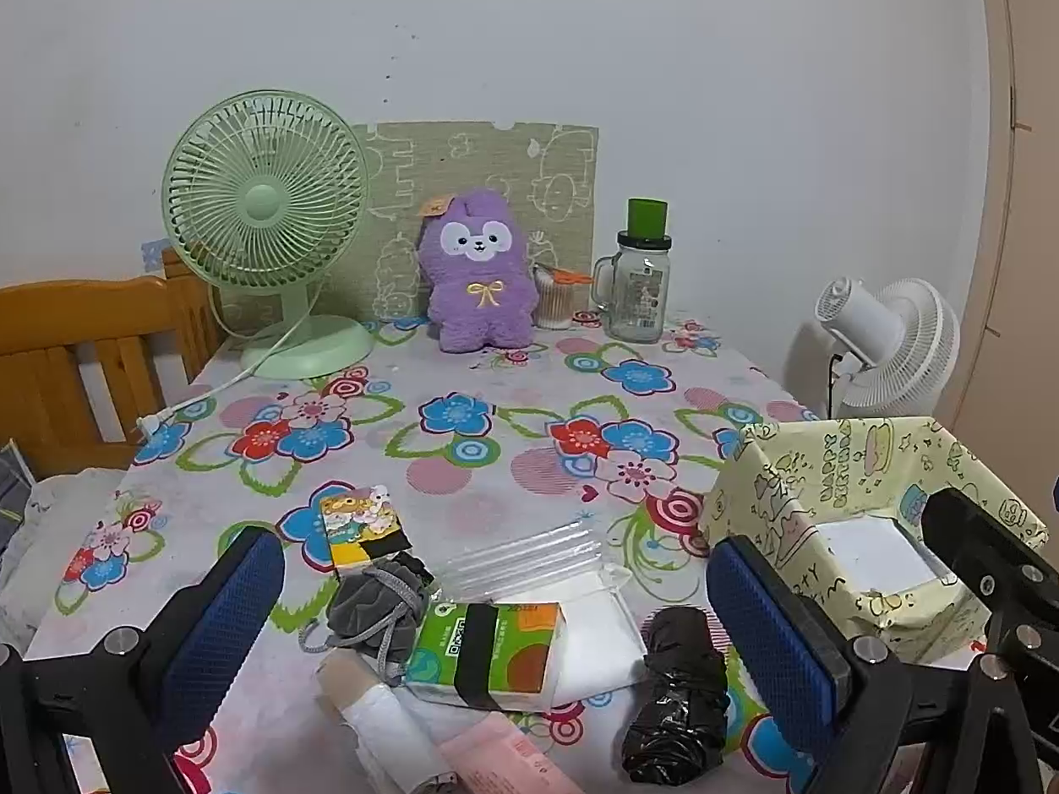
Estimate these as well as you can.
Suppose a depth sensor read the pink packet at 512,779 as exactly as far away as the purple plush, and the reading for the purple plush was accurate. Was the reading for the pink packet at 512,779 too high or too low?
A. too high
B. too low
A

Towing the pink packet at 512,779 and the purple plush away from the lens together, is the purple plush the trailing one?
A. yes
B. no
B

